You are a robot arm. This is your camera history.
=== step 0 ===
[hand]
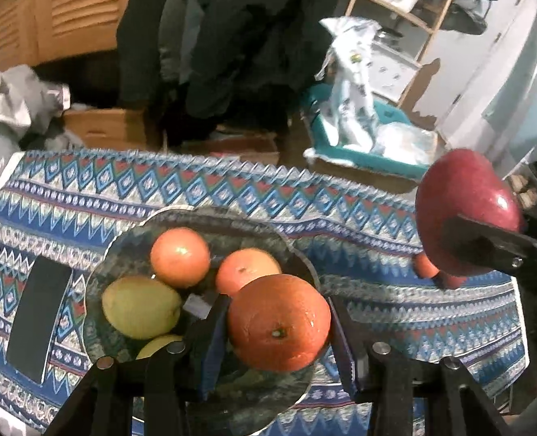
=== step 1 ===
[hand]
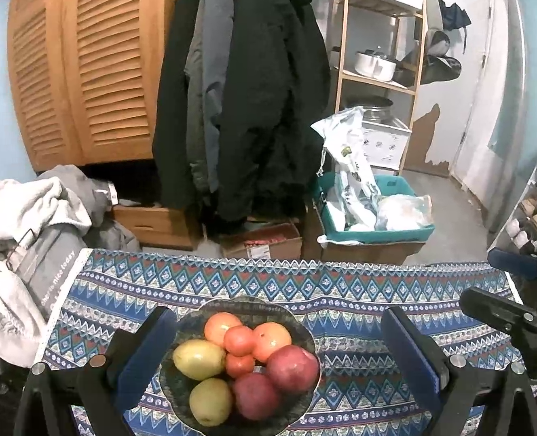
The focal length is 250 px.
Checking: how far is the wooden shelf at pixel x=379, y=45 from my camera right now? approx. 79.4cm
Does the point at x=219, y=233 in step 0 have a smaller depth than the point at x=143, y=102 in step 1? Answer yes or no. yes
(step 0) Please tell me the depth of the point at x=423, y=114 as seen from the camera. approx. 150.7cm
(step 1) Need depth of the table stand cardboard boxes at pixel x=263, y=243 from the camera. approx. 85.1cm
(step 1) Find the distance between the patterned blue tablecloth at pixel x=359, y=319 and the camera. approx. 39.7cm
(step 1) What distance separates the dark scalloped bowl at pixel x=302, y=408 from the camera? approx. 26.1cm
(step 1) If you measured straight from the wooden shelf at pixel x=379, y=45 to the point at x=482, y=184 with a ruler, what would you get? approx. 133.1cm
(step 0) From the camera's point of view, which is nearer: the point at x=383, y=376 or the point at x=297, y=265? the point at x=383, y=376
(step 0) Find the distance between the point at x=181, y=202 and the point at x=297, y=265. approx. 17.4cm
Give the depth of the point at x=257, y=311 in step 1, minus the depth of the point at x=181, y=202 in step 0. 7.3cm
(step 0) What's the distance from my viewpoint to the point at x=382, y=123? approx. 69.5cm
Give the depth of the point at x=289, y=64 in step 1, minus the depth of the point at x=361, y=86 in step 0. 7.0cm
